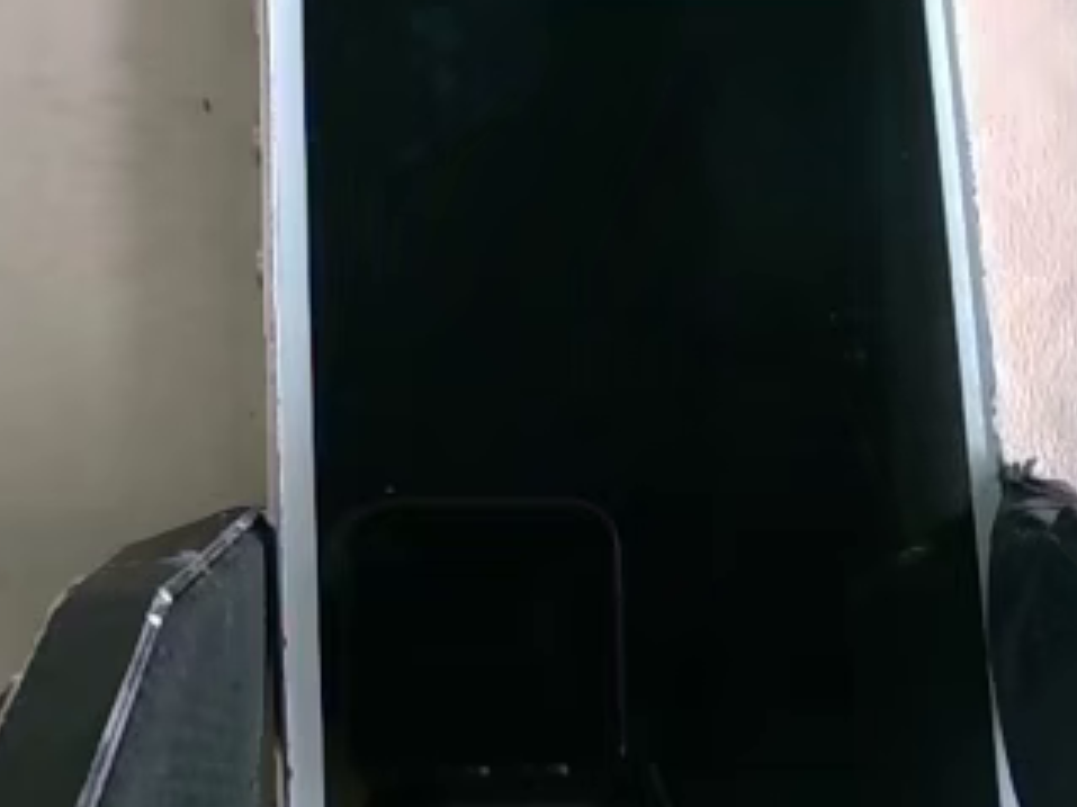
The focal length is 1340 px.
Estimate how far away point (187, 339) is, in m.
0.11
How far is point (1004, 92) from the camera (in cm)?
11.9
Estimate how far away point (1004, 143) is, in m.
0.12
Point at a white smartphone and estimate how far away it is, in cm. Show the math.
Position in the image: (622, 477)
Edge pixels: (275, 526), (997, 501)
Size in the image = sqrt((997 - 275)^2 + (526 - 501)^2) = 722 px
Actual size: about 5.3 cm
Depth = focal length * actual size / size in the image = 1340 * 5.3 / 722 = 9.8 cm
